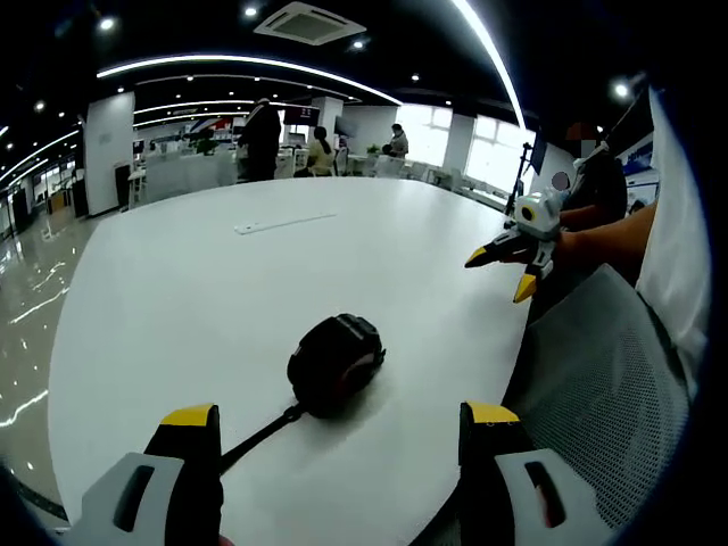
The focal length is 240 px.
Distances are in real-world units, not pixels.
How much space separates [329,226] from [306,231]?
0.069m

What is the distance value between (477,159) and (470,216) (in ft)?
16.164

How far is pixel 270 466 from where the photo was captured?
15.4 cm

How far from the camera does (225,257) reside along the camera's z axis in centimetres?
41.2

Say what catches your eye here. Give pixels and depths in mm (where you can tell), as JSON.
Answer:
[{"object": "tape measure", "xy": [336, 360], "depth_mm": 180}, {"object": "office", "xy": [263, 137]}]

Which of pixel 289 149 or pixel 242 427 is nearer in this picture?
pixel 242 427

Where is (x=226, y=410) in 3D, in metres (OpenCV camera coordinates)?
(-0.122, 0.118, 0.189)

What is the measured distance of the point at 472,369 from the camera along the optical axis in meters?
0.275

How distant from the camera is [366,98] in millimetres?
5311

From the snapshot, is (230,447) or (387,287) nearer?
(230,447)

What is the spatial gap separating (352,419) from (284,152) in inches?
164.37

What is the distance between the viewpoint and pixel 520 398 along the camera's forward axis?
9.80 inches

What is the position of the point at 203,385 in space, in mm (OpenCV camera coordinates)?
(-157, 102, 204)

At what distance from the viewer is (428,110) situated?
4.768 metres

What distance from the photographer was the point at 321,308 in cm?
33.6

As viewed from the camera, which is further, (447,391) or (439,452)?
(447,391)

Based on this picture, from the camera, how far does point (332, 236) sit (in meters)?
0.556

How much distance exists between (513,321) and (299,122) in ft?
13.611
